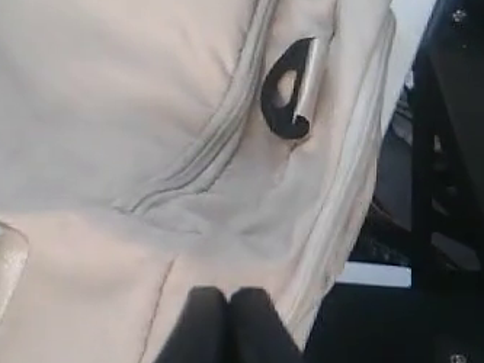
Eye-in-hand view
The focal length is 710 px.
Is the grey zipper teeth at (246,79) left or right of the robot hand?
right
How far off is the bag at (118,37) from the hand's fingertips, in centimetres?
24.0 cm
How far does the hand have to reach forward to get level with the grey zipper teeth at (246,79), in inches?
8.5 in
